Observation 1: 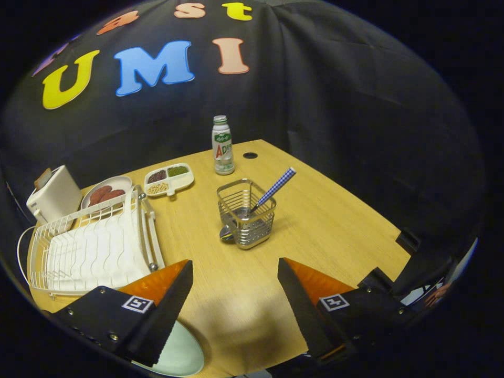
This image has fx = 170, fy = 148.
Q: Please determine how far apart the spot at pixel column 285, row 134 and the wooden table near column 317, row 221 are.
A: 80.2 cm
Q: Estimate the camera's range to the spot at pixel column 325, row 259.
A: 25.3 cm
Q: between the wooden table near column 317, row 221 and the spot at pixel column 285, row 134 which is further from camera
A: The spot at pixel column 285, row 134
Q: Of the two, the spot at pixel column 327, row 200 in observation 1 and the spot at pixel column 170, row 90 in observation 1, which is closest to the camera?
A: The spot at pixel column 327, row 200 in observation 1
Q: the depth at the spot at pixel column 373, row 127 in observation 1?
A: 54.1 cm
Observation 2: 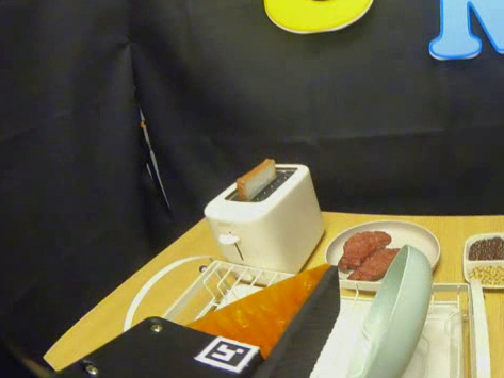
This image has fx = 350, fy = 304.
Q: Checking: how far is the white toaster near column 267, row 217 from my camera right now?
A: 50.5 cm
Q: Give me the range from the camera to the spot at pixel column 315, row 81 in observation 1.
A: 68.7 cm
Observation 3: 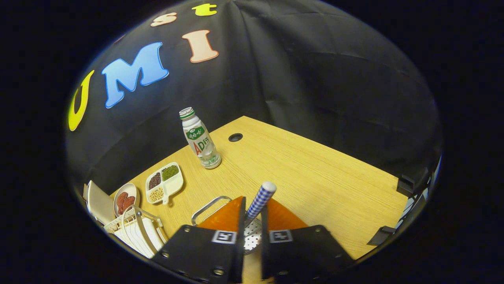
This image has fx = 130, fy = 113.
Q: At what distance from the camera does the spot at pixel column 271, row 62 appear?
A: 59.9 cm
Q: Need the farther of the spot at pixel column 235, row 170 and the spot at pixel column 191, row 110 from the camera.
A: The spot at pixel column 235, row 170
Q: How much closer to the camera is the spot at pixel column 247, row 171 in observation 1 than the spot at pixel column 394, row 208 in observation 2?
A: 23.2 cm
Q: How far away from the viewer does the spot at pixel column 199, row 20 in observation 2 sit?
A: 82.9 cm
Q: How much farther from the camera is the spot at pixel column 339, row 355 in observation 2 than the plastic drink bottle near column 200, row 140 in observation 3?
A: 10.1 cm
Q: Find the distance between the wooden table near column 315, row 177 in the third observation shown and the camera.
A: 24.4 cm
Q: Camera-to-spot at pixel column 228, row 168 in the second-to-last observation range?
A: 96.9 cm
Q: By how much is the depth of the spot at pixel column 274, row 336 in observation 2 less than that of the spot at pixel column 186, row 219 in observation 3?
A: 11.5 cm
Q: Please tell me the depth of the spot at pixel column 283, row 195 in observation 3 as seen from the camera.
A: 23.3 cm
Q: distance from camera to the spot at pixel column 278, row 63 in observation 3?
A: 57.7 cm
